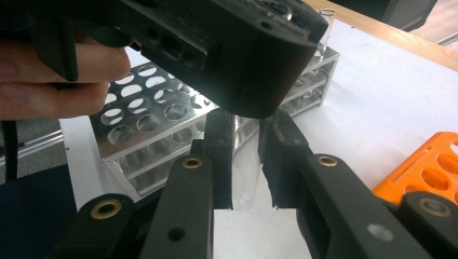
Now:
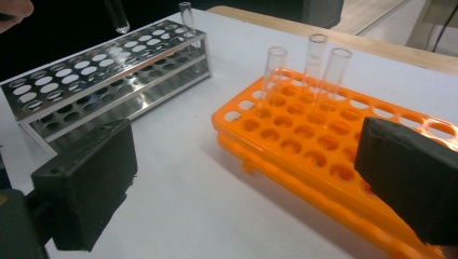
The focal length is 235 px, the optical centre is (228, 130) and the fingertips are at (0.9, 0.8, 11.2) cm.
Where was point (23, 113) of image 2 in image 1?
[109, 145]
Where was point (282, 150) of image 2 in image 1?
out of view
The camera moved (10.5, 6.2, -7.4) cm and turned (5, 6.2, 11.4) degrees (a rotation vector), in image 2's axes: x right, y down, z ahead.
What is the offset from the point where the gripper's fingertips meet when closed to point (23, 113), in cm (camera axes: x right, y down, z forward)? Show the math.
Match in image 1: (109, 145)
Lens distortion: small
Corrected for the turn = (109, 145) rotated by (-5, -6.2, -11.4) degrees = (81, 195)
Shift in y = 195 - 113 = 82 px
Pixels from centre = 195 - 130 = 65 px
Depth = (focal length * move down - pixels from centre * move ahead) / shift = (235 * 6.2 - 65 * (-7.4)) / 82 = (1457 - (-481)) / 82 = 1938 / 82 = 23.6 cm
Right of the camera ≈ -20.8 cm
Down from the camera ≈ -1.7 cm
Offset = (right, down, depth) - fingertips = (-20.8, -1.7, 23.6) - (0.9, 0.8, 11.2) = (-21.7, -2.5, 12.4) cm
Is that point where the fingertips would close? no
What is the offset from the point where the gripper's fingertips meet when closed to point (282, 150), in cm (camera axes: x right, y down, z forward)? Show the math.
Match in image 1: out of view, so can't triangulate
Depth by eye ≈ 19.9 cm
Right of the camera = (x - centre x) * depth / focal length = (282 - 228) * 19.9 / 235 = 4.6 cm
Down from the camera = (y - centre y) * depth / focal length = (150 - 130) * 19.9 / 235 = 1.7 cm
Offset = (right, down, depth) - fingertips = (4.6, 1.7, 19.9) - (0.9, 0.8, 11.2) = (3.7, 0.9, 8.7) cm
Is that point where the fingertips would close? no
